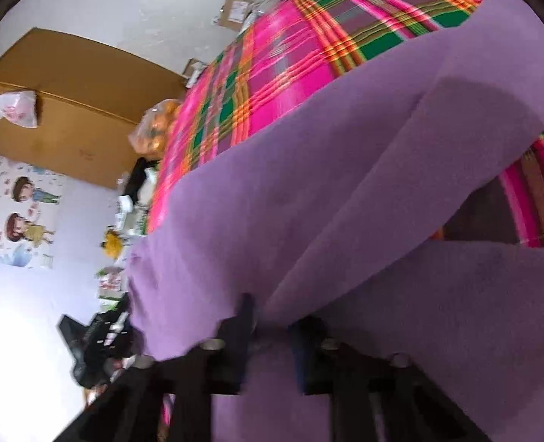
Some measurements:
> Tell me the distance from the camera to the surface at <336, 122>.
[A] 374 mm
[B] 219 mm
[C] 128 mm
C
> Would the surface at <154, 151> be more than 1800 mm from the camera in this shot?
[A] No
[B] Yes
A
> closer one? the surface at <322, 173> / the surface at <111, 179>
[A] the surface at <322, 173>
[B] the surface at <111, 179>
A
